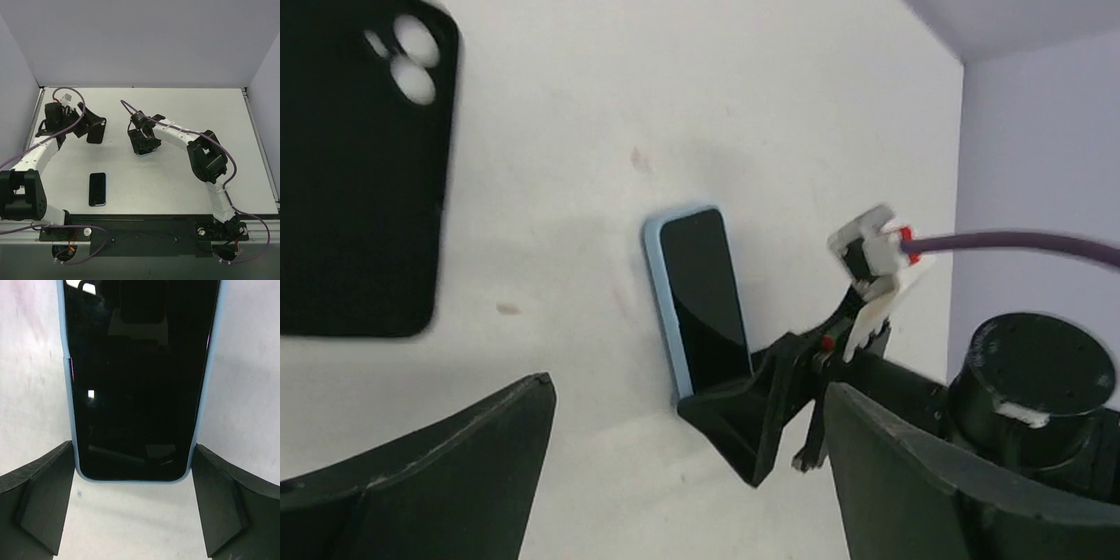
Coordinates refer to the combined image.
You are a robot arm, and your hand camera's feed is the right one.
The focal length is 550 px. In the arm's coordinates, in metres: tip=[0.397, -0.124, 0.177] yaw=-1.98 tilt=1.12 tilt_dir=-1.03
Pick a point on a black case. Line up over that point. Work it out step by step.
Black case: pixel (346, 169)
Spot straight below the gripper: (426, 345)
Offset right in the picture ≈ -0.033 m
Offset up in the picture ≈ 0.076 m
Picture right, in the arm's axes = (cos(yaw), sin(yaw)) = (cos(-1.98), sin(-1.98)) = (-0.398, -0.917)
Picture up, in the arm's axes = (-sin(yaw), cos(yaw)) = (0.917, -0.398)
Move = offset right × picture right + offset up × picture up = -0.033 × (-0.398, -0.917) + 0.076 × (0.917, -0.398) = (0.083, 0.000) m
New position = tip + move = (0.397, -0.124) + (0.083, 0.000) = (0.480, -0.124) m
Distance to move = √(0.083² + 0.000²) = 0.083 m
Lined up before the move (within 0.02 m)? 0.083 ≥ 0.02, so no
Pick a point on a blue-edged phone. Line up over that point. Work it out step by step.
Blue-edged phone: pixel (705, 301)
Spot straight below the gripper: (426, 345)
Offset right in the picture ≈ 0.184 m
Offset up in the picture ≈ 0.020 m
Picture right, in the arm's axes = (cos(yaw), sin(yaw)) = (cos(-1.98), sin(-1.98)) = (-0.398, -0.917)
Picture up, in the arm's axes = (-sin(yaw), cos(yaw)) = (0.917, -0.398)
Move = offset right × picture right + offset up × picture up = 0.184 × (-0.398, -0.917) + 0.020 × (0.917, -0.398) = (-0.055, -0.177) m
New position = tip + move = (0.397, -0.124) + (-0.055, -0.177) = (0.342, -0.301) m
Distance to move = √((-0.055)² + (-0.177)²) = 0.185 m
Lined up before the move (within 0.02 m)? 0.185 ≥ 0.02, so no
